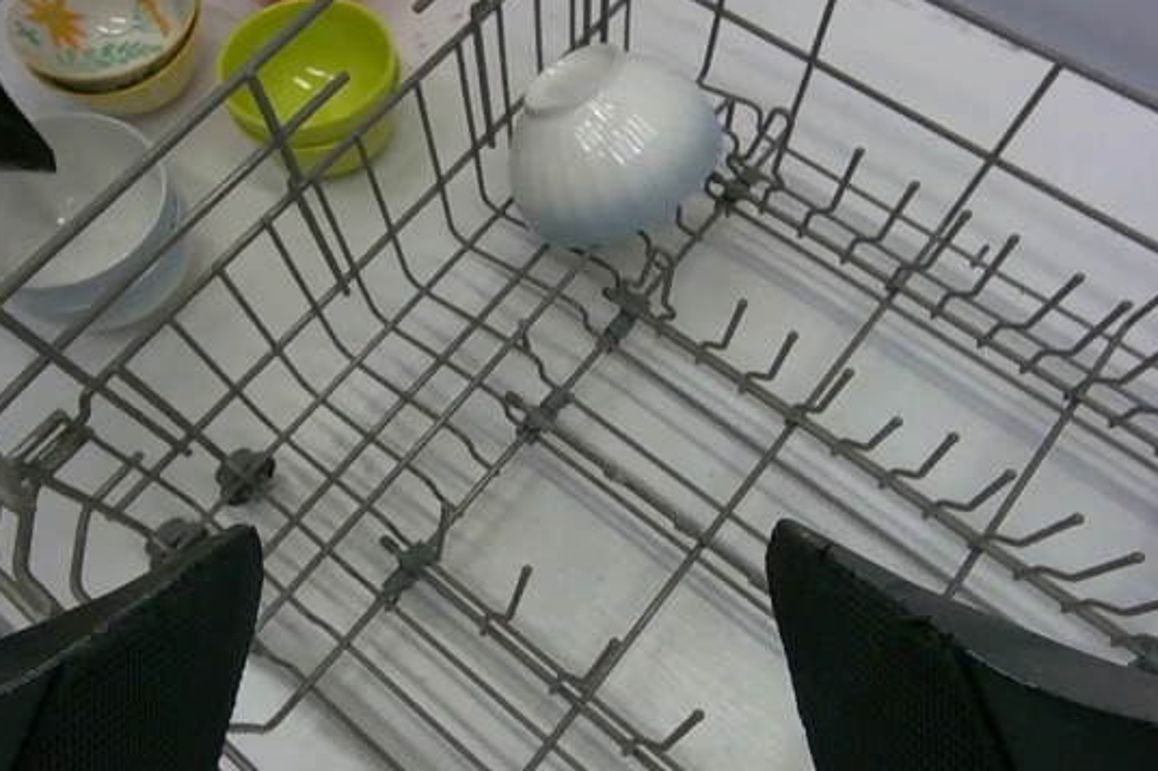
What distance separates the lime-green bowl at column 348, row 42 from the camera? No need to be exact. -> about 55 cm
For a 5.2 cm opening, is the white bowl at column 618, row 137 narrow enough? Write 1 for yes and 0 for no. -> 0
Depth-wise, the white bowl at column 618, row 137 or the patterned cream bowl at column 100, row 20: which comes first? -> the white bowl
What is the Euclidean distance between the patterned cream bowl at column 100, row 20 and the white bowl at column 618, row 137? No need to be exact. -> about 41 cm
